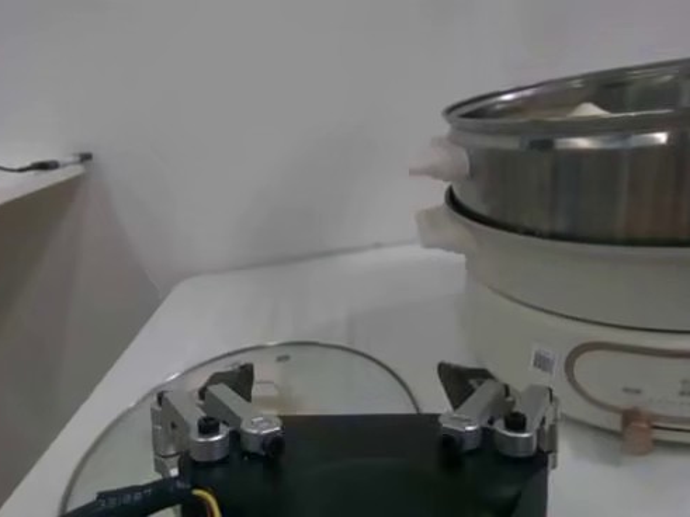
From where the picture was taken, pixel (x=266, y=358) is about 18.7 inches away.
Measured point to point, pixel (x=176, y=118) and pixel (x=266, y=358) are 15.7 inches apart.
The Euclidean distance from pixel (x=624, y=410) to pixel (x=649, y=329) measures 2.4 inches.
